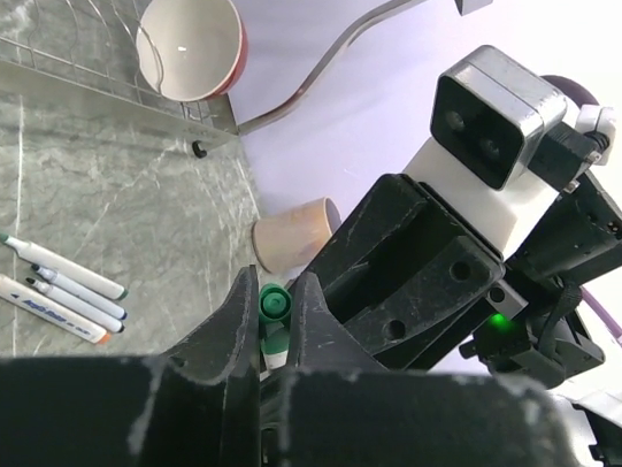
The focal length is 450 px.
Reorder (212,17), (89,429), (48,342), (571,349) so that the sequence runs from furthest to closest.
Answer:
(212,17) → (48,342) → (571,349) → (89,429)

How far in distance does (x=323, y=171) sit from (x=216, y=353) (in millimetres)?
663

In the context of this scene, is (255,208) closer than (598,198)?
No

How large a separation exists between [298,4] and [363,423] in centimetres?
77.0

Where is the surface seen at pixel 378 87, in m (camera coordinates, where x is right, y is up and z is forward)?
(0.104, 0.223, 0.687)

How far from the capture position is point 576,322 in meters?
0.294

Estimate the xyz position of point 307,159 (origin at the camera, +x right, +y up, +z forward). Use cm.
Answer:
(-0.6, 12.1, 73.6)

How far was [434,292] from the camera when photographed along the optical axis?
6.71 inches

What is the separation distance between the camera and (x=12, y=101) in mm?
329

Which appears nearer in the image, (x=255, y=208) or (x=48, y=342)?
(x=48, y=342)

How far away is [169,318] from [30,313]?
0.472 ft

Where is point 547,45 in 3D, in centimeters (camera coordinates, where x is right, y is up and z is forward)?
(32.3, 25.6, 61.0)

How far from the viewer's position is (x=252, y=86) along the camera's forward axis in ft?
2.443

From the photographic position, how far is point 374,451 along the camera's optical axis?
0.030 metres

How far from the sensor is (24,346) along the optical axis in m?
0.287

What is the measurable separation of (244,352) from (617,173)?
2.222ft

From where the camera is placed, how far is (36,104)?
349mm

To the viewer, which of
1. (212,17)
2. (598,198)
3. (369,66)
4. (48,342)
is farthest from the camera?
(369,66)

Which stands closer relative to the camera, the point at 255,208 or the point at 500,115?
the point at 500,115

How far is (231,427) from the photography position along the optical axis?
0.172 feet

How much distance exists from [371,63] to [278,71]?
5.99 inches

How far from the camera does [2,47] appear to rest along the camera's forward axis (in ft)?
1.099

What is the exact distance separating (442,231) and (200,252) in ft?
1.232
